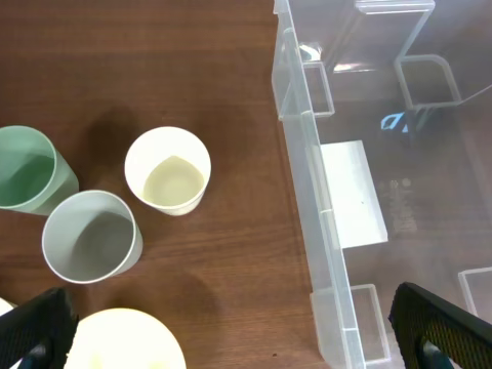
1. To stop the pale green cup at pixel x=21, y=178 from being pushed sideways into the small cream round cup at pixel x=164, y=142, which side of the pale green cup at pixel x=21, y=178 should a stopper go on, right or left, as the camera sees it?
right
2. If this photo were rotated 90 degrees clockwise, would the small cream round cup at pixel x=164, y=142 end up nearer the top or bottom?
top
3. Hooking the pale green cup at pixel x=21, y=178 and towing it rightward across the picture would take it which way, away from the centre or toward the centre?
toward the centre
